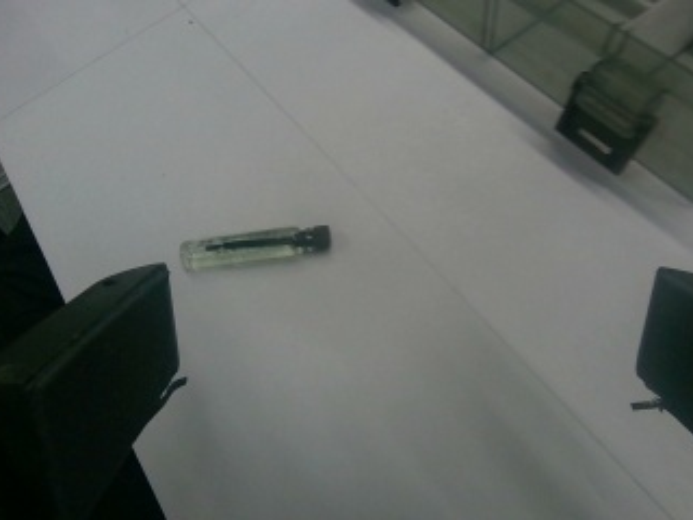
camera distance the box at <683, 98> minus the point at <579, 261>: -0.024 m
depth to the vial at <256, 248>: 0.161 m
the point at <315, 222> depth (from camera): 0.169 m
